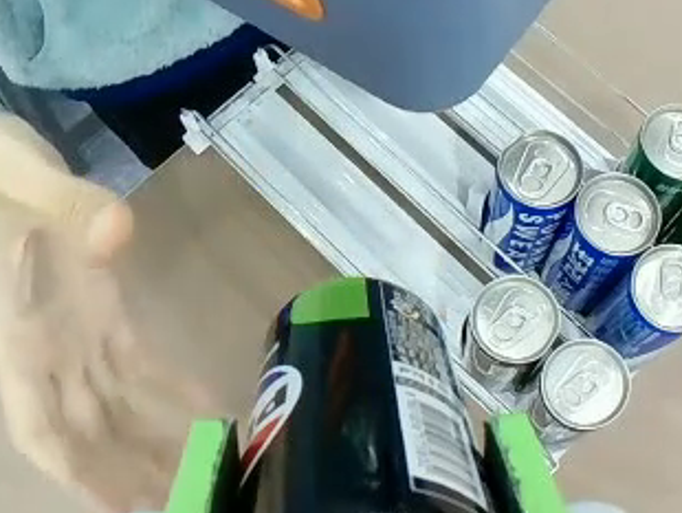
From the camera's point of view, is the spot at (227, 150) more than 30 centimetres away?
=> Yes.
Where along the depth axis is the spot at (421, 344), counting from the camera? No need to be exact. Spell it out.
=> Seventeen centimetres.
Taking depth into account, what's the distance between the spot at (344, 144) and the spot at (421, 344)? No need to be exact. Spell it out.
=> Forty-seven centimetres.
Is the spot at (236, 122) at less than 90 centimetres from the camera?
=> Yes.
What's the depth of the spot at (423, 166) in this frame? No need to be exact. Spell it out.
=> Sixty-one centimetres.
